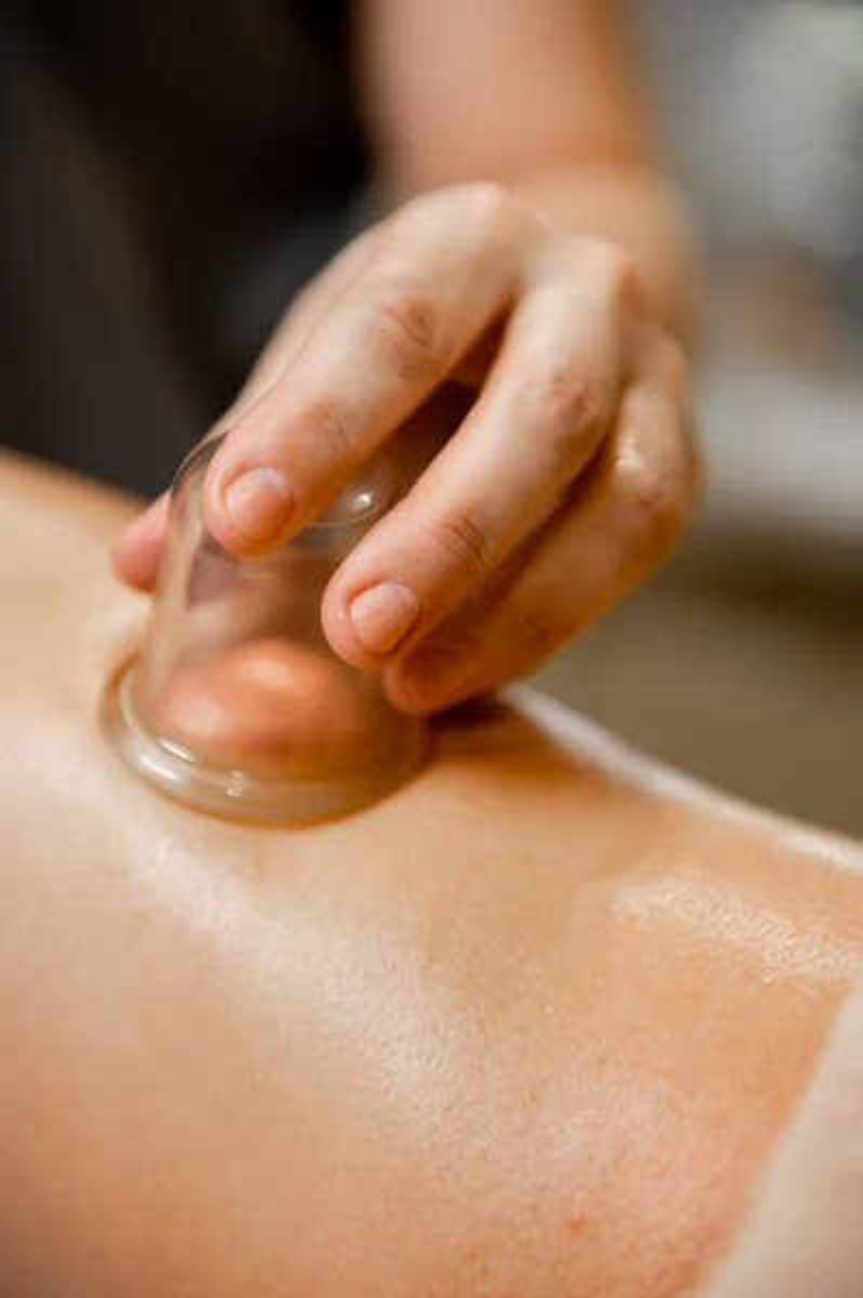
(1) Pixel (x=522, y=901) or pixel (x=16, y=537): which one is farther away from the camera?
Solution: pixel (x=16, y=537)
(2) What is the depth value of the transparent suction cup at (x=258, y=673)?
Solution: 41.0 cm
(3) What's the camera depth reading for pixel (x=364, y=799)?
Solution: 40.6 cm
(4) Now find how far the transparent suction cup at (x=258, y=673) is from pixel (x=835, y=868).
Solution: 10.8 cm
